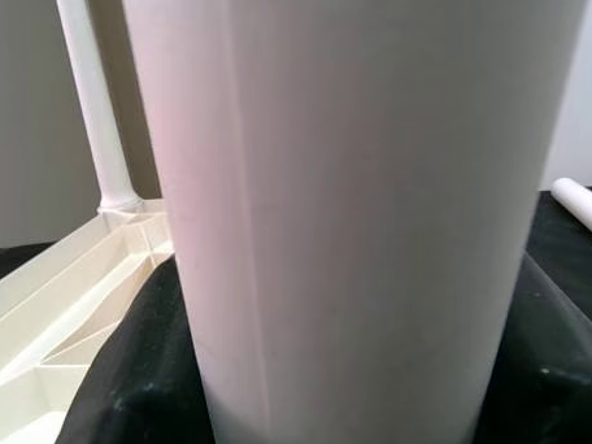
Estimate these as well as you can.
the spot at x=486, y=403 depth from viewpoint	6.3 cm.
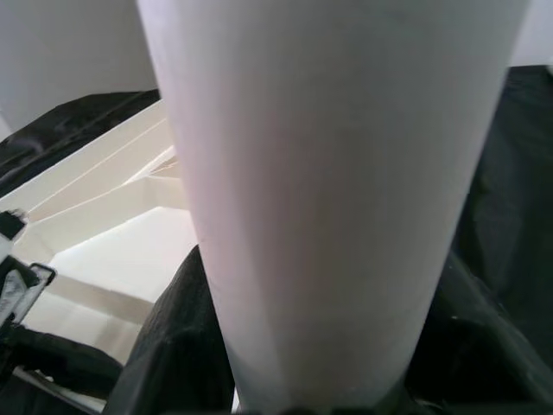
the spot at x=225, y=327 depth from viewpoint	6.0 cm.
